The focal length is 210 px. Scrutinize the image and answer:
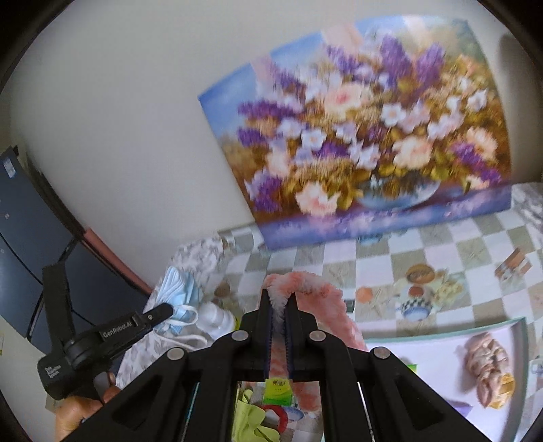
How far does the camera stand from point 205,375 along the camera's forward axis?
51mm

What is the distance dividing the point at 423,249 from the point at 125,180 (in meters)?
0.94

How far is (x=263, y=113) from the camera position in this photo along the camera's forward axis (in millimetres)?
333

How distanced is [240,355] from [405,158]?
0.37 meters

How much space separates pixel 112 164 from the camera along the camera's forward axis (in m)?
0.58

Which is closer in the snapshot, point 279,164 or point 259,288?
point 279,164

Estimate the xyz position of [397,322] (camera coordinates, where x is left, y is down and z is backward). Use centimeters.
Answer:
(-18.4, 12.5, -25.8)

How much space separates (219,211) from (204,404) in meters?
0.62

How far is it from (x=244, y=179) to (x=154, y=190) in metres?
0.42

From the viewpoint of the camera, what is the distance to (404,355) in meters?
0.22

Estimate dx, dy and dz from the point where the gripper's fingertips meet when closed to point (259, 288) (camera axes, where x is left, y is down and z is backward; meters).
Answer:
(0.036, 0.070, -0.316)

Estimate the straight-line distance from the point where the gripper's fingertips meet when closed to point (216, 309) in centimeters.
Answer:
22.7

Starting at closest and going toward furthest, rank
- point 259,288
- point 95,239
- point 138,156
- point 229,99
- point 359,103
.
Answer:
1. point 359,103
2. point 229,99
3. point 259,288
4. point 138,156
5. point 95,239

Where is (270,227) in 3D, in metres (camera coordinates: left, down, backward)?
(0.010, -0.027, -0.466)

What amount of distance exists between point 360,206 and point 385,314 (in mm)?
198

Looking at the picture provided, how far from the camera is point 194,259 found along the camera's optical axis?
66.5 cm

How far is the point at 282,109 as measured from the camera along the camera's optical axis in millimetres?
318

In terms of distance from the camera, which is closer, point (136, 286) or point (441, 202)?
point (441, 202)

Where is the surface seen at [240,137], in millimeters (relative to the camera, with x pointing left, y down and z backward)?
(68, -201, -374)

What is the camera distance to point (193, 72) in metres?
0.32

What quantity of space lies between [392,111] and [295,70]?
0.18 metres

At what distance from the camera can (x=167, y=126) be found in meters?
0.44

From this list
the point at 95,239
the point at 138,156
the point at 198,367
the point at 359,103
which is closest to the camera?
the point at 198,367

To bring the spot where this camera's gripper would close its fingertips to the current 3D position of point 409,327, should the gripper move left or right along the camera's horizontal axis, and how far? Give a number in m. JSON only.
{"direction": "right", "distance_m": 0.196}

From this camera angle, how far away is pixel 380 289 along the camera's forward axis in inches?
12.10

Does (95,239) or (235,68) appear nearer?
(235,68)

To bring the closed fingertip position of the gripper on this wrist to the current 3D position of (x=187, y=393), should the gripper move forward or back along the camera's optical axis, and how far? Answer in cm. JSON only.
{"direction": "back", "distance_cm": 7.7}
